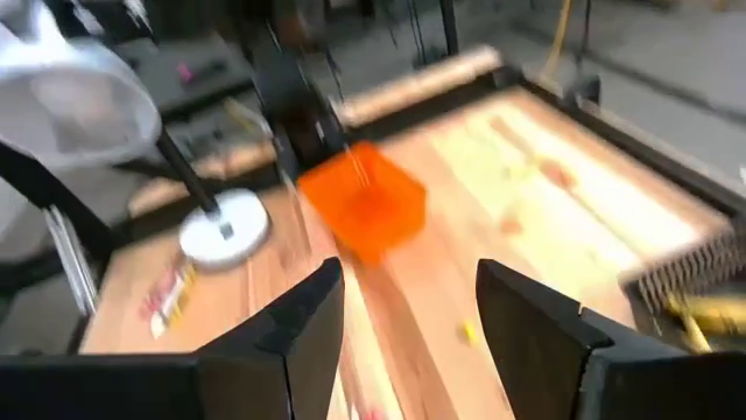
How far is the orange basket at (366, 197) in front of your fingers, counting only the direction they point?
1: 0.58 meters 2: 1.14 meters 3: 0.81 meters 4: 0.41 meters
4
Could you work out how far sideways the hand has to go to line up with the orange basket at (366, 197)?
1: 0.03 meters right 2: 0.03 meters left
2
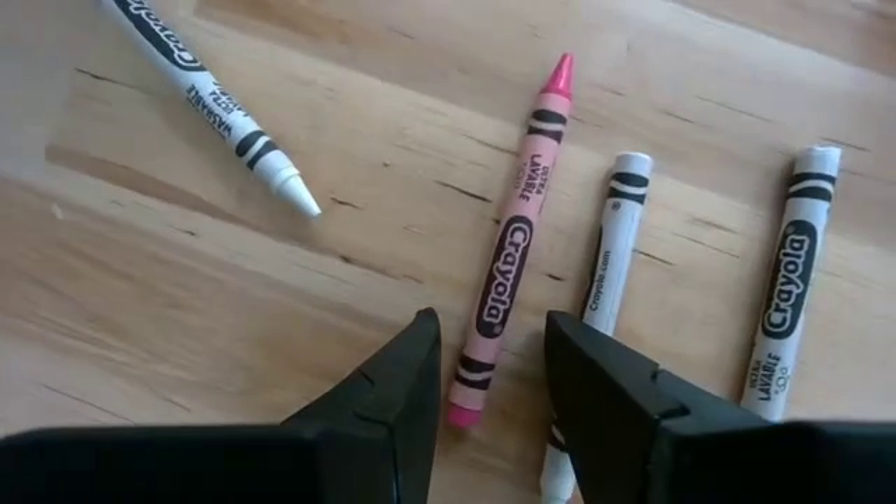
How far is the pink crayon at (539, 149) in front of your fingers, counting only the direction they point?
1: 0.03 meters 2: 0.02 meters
2
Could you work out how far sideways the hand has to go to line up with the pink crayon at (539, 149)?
0.01 meters right
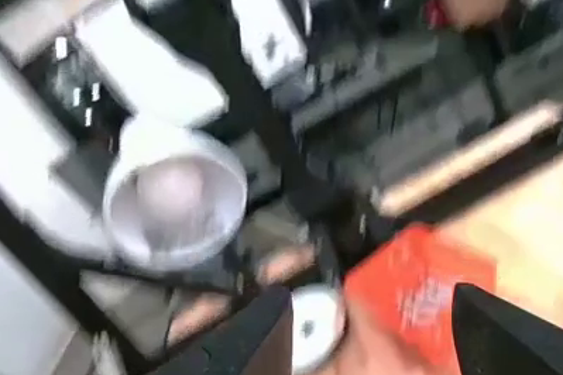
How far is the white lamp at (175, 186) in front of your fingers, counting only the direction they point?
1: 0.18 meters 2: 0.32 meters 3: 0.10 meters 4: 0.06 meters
2
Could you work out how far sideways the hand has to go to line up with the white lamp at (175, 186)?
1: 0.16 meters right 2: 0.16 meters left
2
